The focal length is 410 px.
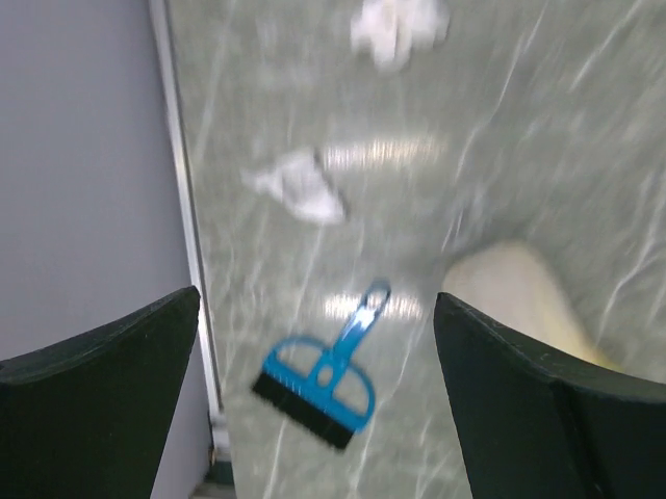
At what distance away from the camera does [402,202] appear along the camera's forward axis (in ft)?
1.080

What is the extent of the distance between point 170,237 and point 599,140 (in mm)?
369

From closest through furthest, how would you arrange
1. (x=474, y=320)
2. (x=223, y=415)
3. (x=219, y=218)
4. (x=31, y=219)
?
(x=474, y=320) → (x=31, y=219) → (x=219, y=218) → (x=223, y=415)

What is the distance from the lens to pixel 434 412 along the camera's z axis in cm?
35.1

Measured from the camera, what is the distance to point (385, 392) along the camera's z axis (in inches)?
14.08

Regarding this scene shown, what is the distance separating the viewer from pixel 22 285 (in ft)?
0.832

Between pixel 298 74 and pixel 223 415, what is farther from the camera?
pixel 223 415

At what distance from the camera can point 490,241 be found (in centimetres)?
31.9

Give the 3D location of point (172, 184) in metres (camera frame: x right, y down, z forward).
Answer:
(-0.154, -0.065, 0.391)

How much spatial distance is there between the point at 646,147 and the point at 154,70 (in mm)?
408

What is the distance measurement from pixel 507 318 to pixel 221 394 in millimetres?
277

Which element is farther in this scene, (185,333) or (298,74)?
(298,74)

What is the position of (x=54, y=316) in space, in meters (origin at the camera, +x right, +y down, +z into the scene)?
(-0.189, 0.044, 0.275)

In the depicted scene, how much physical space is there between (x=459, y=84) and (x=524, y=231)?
0.402ft

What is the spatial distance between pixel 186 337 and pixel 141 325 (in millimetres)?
31

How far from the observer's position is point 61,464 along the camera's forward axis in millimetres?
77

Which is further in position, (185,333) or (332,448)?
(332,448)

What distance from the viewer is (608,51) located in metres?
0.283

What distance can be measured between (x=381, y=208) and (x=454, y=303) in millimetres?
212

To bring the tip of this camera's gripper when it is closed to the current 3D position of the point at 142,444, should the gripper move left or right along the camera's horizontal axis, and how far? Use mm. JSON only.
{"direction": "left", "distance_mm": 43}

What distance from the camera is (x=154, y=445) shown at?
4.39 inches

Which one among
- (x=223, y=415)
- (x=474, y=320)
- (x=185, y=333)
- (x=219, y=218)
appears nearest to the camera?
(x=474, y=320)

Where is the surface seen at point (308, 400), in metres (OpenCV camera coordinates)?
(-0.021, 0.136, 0.373)

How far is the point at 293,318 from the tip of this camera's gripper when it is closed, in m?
0.222

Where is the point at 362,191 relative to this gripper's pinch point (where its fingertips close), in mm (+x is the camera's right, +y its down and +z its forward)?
(31, -67, 186)

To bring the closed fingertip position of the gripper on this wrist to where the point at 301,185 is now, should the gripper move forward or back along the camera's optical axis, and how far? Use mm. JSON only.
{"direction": "forward", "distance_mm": 193}

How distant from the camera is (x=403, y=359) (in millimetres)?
349
